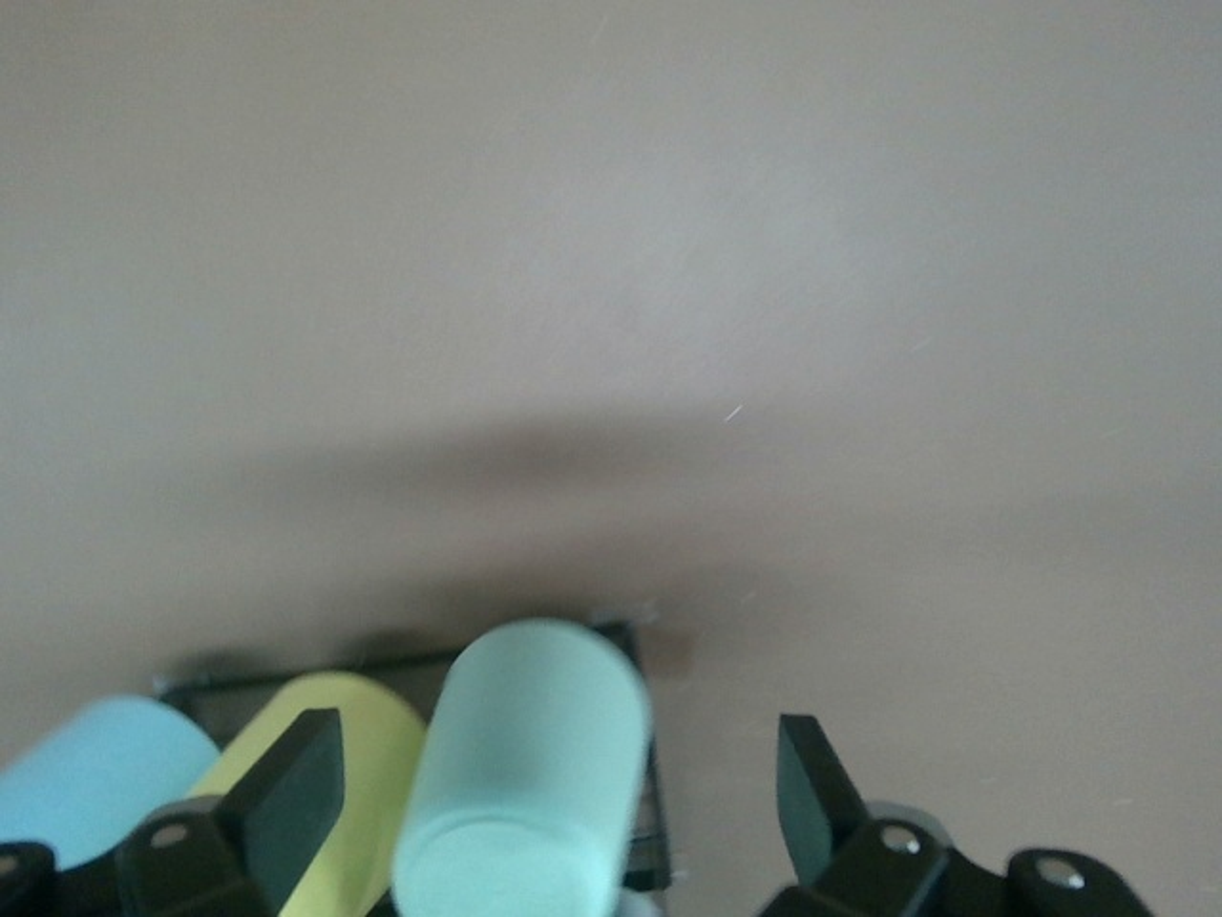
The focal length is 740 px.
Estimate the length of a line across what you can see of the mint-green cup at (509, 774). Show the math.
Physical span ≈ 6.2 cm
Edge pixels: (423, 756), (636, 803)
Span in the image = sqrt((636 - 423)^2 + (803 - 756)^2) = 218 px
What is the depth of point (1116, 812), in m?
0.355
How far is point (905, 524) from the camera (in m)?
0.332
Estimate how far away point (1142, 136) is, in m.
0.308
